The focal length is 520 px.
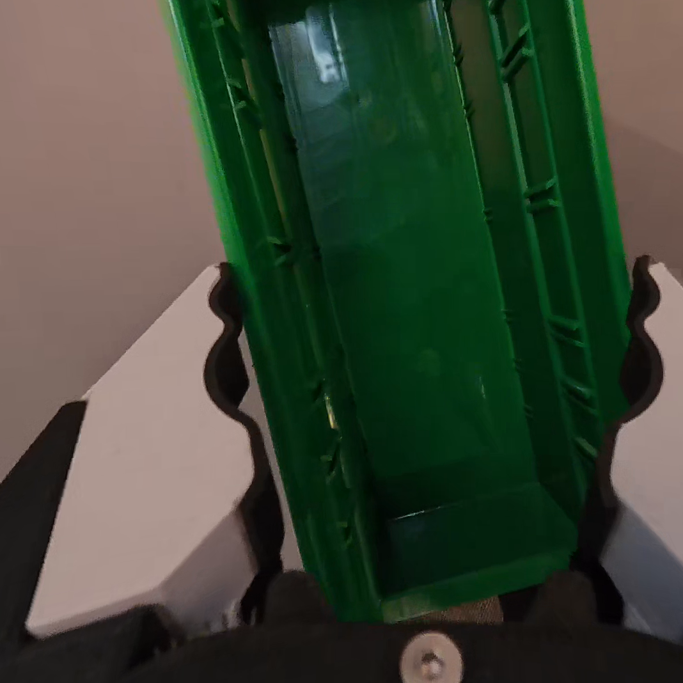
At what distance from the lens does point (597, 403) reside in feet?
0.515

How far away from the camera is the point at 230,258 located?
14.1 cm

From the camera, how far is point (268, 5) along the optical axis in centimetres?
20.7

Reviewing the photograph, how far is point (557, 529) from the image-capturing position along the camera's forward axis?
7.96 inches

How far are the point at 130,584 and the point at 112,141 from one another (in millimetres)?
301

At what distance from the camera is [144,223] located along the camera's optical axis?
31.9 cm

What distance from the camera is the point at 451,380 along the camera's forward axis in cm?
22.4

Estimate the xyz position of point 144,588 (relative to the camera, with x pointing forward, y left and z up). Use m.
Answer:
(0.066, 0.021, -0.028)

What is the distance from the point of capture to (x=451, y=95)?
0.675 ft

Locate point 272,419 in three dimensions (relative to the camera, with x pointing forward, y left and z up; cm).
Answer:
(14.7, 1.7, -2.1)

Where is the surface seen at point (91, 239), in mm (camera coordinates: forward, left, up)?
(322, 137, 60)

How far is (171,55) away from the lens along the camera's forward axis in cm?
30.2

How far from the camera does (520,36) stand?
148mm
